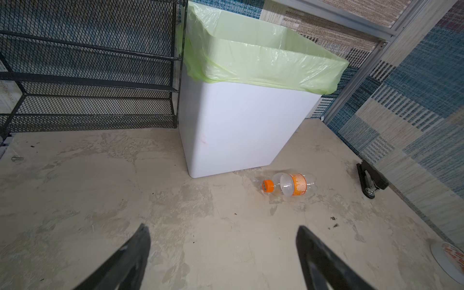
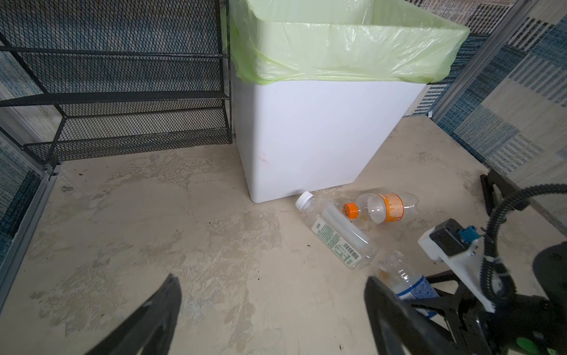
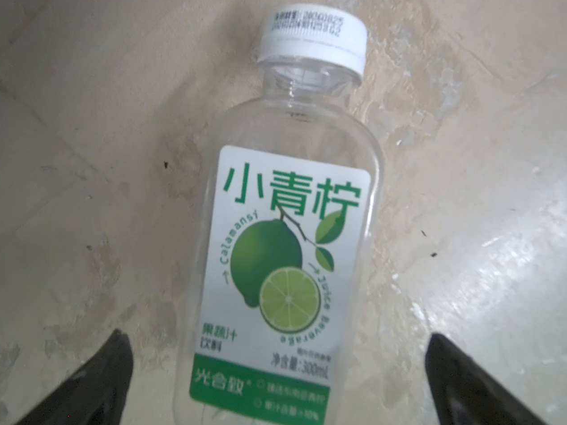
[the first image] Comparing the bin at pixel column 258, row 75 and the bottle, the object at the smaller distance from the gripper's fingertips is the bin.
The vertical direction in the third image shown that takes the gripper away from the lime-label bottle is down.
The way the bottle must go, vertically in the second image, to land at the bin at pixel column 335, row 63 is up.
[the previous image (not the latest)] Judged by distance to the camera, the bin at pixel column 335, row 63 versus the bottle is closer.
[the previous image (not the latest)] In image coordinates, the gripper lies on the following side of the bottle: left.
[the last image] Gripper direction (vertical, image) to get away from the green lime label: down.
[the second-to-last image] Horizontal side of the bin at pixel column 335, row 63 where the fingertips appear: left
